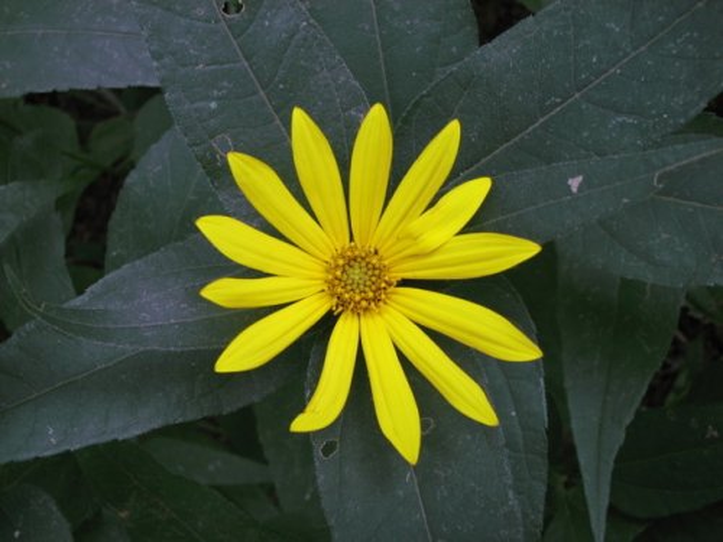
1. How wide should I open the fingers to get around the yellow flower near 368,275?
a. 7 cm
b. 2 cm
c. 1 cm
d. 3 cm
a.
2. Estimate the distance from the camera to the yellow petal near 464,323.
a. 54 cm
b. 25 cm
b.
3. How long does the yellow petal near 464,323 measure from end to end?
a. 3 cm
b. 14 cm
c. 6 cm
a.
